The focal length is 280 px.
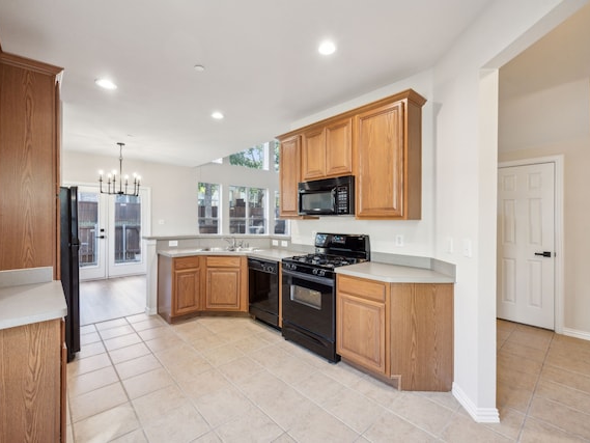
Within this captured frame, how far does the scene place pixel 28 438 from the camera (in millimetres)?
1332

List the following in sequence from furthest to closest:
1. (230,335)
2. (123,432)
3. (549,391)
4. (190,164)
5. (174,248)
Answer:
(190,164) → (174,248) → (230,335) → (549,391) → (123,432)

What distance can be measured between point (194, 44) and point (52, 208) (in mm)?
1529

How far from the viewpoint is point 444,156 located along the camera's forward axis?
2.31 metres

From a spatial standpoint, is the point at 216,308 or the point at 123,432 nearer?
the point at 123,432

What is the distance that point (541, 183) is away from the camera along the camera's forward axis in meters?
3.31

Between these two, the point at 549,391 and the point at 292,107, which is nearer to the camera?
the point at 549,391

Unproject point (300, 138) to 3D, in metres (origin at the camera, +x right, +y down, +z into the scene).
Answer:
(0.06, -0.96, 3.28)

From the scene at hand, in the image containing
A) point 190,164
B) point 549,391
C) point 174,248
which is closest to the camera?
point 549,391

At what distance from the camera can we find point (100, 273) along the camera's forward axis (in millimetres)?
5949

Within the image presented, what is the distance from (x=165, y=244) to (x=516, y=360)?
13.4ft

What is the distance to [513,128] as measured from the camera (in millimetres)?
3413

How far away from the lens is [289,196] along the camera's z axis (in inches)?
134

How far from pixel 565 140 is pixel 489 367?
2.82 metres

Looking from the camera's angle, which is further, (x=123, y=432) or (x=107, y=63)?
(x=107, y=63)

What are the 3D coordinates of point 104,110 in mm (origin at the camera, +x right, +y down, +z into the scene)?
(-2269, -1319, 3360)

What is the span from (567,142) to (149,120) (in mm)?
4969

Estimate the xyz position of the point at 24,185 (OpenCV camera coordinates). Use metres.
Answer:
(-1.77, -0.24, 1.85)

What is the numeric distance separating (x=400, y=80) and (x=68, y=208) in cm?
327

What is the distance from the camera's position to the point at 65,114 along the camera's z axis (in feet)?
11.5

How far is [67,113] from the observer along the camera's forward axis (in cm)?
347

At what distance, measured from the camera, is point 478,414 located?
73.1 inches

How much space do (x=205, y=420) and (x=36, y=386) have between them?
0.97m
